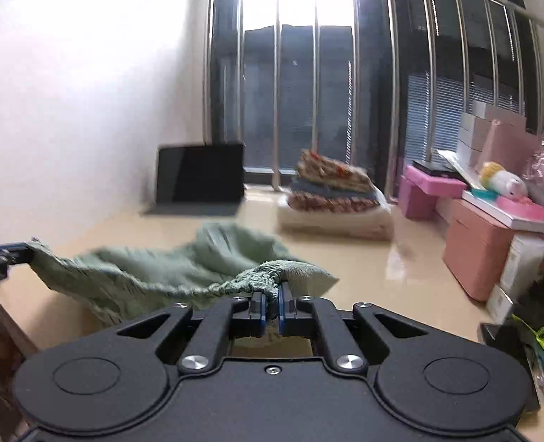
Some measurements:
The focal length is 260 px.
Q1. At what distance from the camera does the surface at (x=310, y=226) appear?
A1. 23.3 in

Q2. Give me the depth of the surface at (x=373, y=54).
A2. 28.5 in

Q3. Where along the depth axis is the surface at (x=216, y=325), counting from the camera?
A3. 2.9 in

Q4. I want to know how far the surface at (x=173, y=62) is from the camera.
A4. 32.5 in

Q5. whats closer to the camera the surface at (x=91, y=44) or the surface at (x=360, y=121)
A5. the surface at (x=91, y=44)

Q6. Determine the distance from the surface at (x=373, y=54) to the surface at (x=360, y=121).
A6. 9.8 in

Q7. what is distance of the surface at (x=66, y=173) to the camera
A7. 20.2 in

